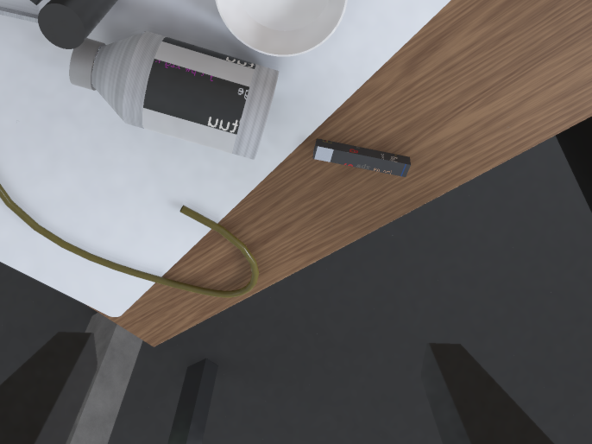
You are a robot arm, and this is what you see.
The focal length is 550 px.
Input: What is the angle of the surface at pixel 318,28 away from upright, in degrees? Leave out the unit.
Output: 36
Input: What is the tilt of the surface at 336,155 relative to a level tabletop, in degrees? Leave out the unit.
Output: 0
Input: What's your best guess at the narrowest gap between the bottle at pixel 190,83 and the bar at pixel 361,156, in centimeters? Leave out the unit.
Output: 4.2
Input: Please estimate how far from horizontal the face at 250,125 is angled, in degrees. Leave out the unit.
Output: 17
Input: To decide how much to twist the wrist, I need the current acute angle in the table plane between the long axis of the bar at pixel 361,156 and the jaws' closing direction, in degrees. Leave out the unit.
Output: 7
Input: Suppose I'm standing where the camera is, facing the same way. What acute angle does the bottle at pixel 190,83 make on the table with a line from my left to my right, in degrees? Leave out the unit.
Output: 16
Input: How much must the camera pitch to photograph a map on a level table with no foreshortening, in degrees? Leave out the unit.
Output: 43
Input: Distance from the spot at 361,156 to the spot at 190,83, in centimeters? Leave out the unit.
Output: 13.9
